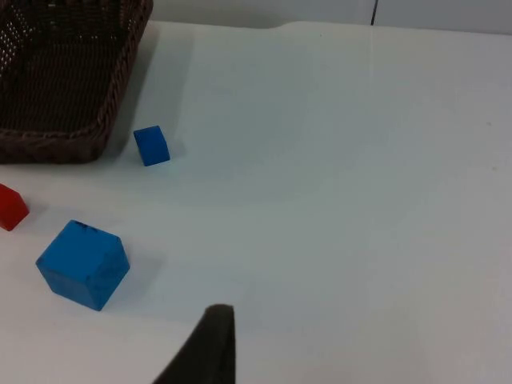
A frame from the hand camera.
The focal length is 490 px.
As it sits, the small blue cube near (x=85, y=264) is 5cm tall.
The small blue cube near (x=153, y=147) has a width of 3cm.
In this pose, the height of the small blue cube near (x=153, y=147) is 3cm.
